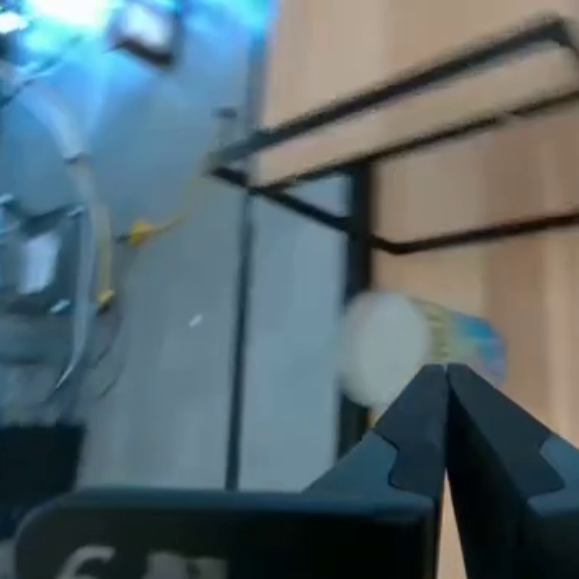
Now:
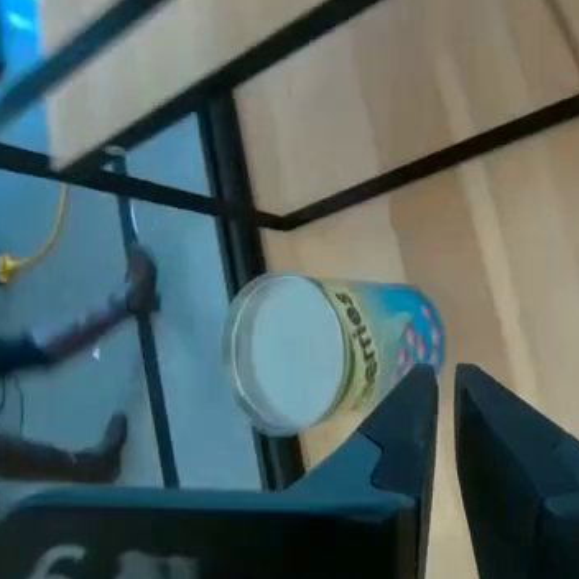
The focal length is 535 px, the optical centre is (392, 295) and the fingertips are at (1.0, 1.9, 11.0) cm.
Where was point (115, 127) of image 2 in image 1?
[306, 173]
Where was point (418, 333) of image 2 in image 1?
[483, 355]
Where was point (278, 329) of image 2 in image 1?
[381, 333]
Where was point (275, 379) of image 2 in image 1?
[372, 371]
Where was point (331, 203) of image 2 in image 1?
[436, 241]
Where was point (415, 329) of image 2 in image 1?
[481, 352]
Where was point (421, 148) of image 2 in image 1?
[517, 213]
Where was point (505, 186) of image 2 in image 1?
out of view
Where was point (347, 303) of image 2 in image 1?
[435, 322]
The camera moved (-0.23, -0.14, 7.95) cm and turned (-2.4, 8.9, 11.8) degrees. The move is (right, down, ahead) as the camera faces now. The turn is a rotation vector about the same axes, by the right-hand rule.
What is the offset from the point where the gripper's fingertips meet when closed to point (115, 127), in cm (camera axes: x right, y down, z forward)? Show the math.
Same point in image 1: (306, 173)
Lens distortion: small
With the camera's turn undone = (306, 173) rotated by (2.4, -8.9, -11.8) degrees = (190, 174)
Parallax in x = 190 - 115 = 75 px
Pixels from centre = 190 - 392 = -202 px
Depth = (focal length · move right - pixels from centre · move ahead) / parallax = (535 · (-0.23) - (-202) · 7.95) / 75 = (-123.05 - (-1605.9)) / 75 = 1482.85 / 75 = 19.8 cm
Right of the camera = (x - centre x) · depth / focal length = (115 - 392) · 19.8 / 535 = -10.3 cm
Down from the camera = (y - centre y) · depth / focal length = (127 - 295) · 19.8 / 535 = -6.2 cm
From the fingertips = (right, down, depth) - fingertips = (-10.3, -6.2, 19.8) - (1.0, 1.9, 11.0) = (-11.3, -8.1, 8.8) cm
If I closed now, would that point be between the fingertips? no
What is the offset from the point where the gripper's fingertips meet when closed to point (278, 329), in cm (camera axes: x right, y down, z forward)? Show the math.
Same point in image 1: (381, 333)
Lens distortion: small
With the camera's turn undone = (381, 333) rotated by (2.4, -8.9, -11.8) degrees = (303, 321)
Parallax in x = 303 - 278 = 25 px
Pixels from centre = 303 - 392 = -89 px
Depth = (focal length · move right - pixels from centre · move ahead) / parallax = (535 · (-0.23) - (-89) · 7.95) / 25 = (-123.05 - (-707.55)) / 25 = 584.5 / 25 = 23.4 cm
Right of the camera = (x - centre x) · depth / focal length = (278 - 392) · 23.4 / 535 = -5.0 cm
Down from the camera = (y - centre y) · depth / focal length = (329 - 295) · 23.4 / 535 = 1.5 cm
From the fingertips = (right, down, depth) - fingertips = (-5.0, 1.5, 23.4) - (1.0, 1.9, 11.0) = (-6.0, -0.4, 12.4) cm
If I closed now, would that point be between the fingertips? no
